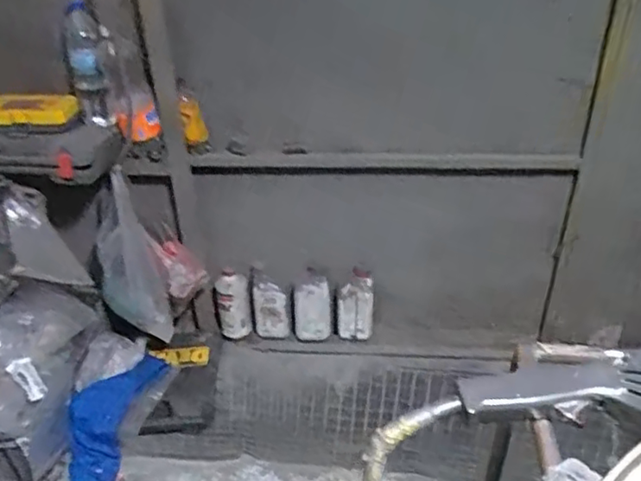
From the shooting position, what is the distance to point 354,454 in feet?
4.602

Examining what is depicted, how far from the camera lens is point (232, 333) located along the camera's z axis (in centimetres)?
164.8

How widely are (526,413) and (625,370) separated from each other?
103 millimetres

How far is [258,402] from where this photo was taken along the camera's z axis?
1530mm

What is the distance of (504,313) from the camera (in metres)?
1.879

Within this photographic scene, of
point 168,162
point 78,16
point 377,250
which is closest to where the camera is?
point 78,16

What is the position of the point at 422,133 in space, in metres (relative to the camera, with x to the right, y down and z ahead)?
(0.255, -0.268, 1.527)

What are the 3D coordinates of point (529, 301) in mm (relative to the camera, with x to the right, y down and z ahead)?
(632, 184, 1831)

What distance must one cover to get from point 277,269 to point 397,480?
571 mm

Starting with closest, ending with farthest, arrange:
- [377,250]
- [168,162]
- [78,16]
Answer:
[78,16]
[168,162]
[377,250]

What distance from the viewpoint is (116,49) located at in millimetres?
1254

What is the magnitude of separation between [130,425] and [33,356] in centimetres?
32.2

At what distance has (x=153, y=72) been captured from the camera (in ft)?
4.267

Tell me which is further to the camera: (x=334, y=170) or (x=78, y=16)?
(x=334, y=170)

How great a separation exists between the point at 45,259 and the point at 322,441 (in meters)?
0.766

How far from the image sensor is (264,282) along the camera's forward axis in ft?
5.051

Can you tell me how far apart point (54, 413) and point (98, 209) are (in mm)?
476

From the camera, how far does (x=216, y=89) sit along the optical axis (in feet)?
4.705

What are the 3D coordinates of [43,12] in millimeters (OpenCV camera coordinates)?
(-597, -491, 1309)

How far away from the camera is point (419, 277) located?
1568 mm

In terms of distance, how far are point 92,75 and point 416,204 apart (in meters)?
0.794

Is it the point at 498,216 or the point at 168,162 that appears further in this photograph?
the point at 498,216

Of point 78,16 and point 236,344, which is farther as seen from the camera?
point 236,344
